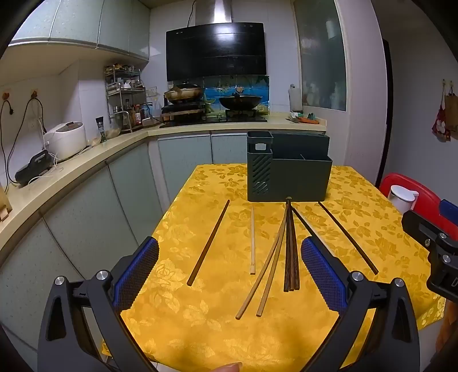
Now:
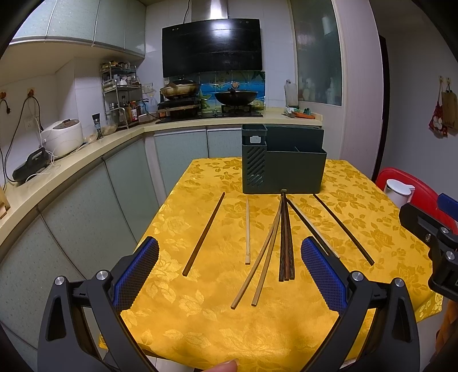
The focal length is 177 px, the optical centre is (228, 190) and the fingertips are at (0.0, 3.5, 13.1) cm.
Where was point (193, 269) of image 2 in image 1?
[197, 278]
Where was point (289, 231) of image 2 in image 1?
[294, 240]
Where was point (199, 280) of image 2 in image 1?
[203, 290]
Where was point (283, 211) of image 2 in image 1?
[288, 219]
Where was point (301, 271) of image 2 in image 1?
[306, 281]
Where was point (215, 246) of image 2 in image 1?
[220, 255]
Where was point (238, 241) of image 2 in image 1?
[243, 250]
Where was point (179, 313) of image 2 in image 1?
[183, 323]
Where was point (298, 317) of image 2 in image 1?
[302, 327]
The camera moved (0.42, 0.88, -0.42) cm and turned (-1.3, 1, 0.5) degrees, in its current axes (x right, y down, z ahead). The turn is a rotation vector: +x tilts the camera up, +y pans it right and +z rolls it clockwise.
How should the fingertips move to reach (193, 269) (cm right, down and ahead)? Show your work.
Same point in image 1: (197, 278)
Lens distortion: too large to triangulate
Depth by eye ≈ 25.7 cm
Right of the camera ≈ -5.6 cm
Down from the camera ≈ 12.5 cm
Offset = (right, down, depth) − fingertips = (-5.6, 12.5, 25.7) − (0.0, 3.5, 13.1) = (-5.6, 9.0, 12.6) cm
Is that point where the fingertips would close? no
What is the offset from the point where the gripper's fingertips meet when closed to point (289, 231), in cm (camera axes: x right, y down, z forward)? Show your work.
Same point in image 1: (294, 240)
Lens distortion: small
Corrected for the turn = (294, 240) rotated by (1.3, -1, -0.5) degrees = (291, 235)
Shift in y = 235 − 231 = 4 px, too small to triangulate
Depth by eye ≈ 31.1 cm
Right of the camera ≈ 11.5 cm
Down from the camera ≈ 7.7 cm
Offset = (right, down, depth) − fingertips = (11.5, 7.7, 31.1) − (0.0, 3.5, 13.1) = (11.5, 4.2, 18.0) cm
Is that point where the fingertips would close? no
